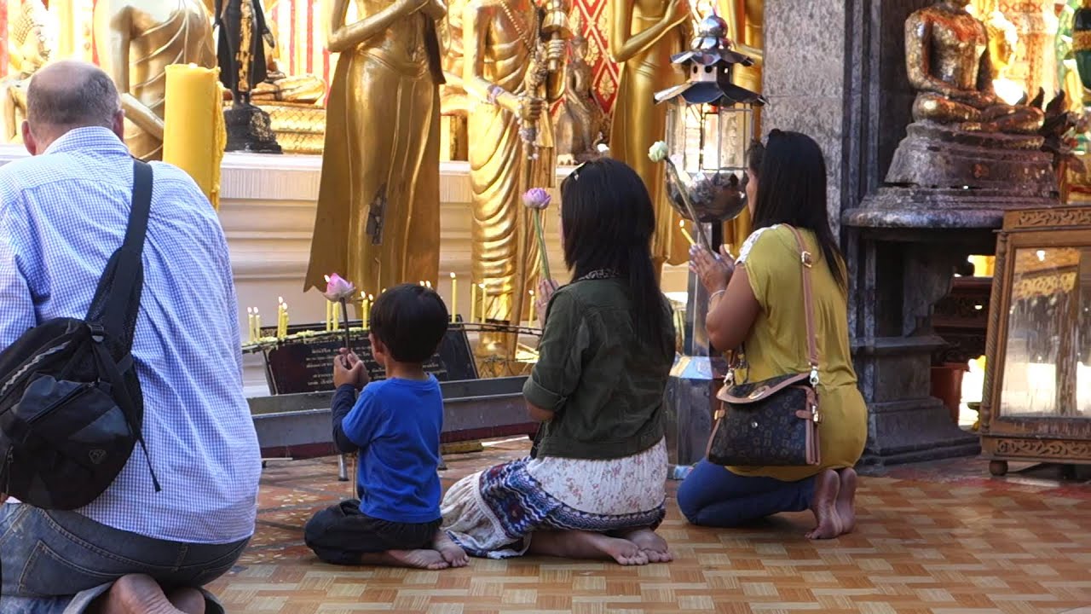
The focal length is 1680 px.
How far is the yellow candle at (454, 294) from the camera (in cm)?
610.9
